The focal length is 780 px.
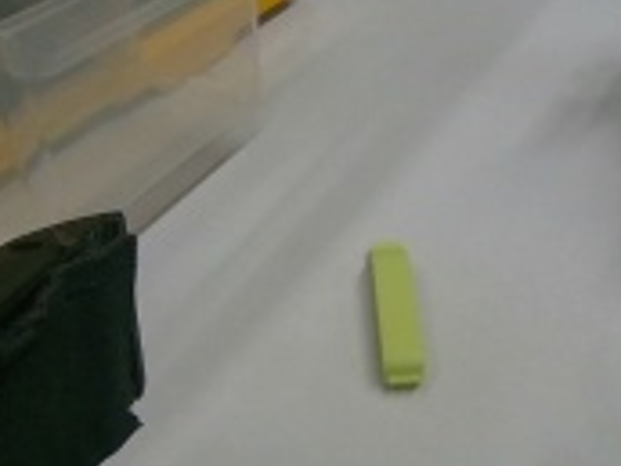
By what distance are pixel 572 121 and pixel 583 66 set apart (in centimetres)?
5.4

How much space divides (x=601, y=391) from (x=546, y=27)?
0.259m

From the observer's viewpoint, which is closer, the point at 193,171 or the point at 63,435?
the point at 63,435

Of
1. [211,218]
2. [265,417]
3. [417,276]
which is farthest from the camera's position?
[211,218]

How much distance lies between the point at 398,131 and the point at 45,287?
0.936 feet

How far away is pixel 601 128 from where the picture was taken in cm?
35.1

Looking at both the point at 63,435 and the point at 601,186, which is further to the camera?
the point at 601,186

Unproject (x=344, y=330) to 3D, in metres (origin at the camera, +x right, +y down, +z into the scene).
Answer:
(0.012, 0.033, 0.265)

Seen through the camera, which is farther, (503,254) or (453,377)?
(503,254)

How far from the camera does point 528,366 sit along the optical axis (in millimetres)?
248

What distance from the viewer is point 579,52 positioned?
408mm

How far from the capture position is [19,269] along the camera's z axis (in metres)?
0.084

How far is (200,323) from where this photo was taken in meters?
0.271

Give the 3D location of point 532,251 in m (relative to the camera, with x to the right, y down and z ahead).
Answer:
(0.085, 0.007, 0.290)

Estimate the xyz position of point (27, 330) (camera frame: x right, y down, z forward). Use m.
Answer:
(-0.025, 0.009, 0.077)

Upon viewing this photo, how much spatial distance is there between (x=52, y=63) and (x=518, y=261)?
0.554 ft

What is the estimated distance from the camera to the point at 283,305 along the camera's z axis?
275mm

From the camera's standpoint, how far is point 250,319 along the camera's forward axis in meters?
0.271

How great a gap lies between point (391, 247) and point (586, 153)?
0.389ft

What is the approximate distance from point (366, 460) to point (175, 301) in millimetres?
91

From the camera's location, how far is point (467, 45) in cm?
41.5

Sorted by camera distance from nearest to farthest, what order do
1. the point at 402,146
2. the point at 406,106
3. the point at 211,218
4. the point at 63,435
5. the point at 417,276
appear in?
the point at 63,435
the point at 417,276
the point at 211,218
the point at 402,146
the point at 406,106

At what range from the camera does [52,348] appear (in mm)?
80
